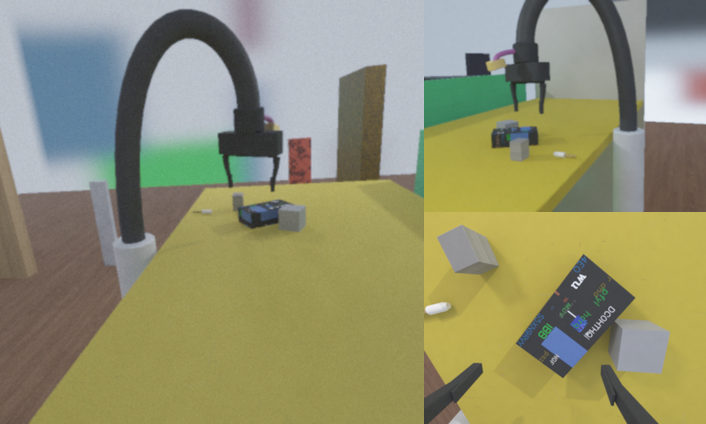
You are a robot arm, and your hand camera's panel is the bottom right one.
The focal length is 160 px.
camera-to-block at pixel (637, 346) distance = 6 inches
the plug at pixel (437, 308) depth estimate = 8 inches
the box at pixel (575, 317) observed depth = 7 inches
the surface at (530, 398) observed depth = 10 inches
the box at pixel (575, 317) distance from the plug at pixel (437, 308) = 7 inches
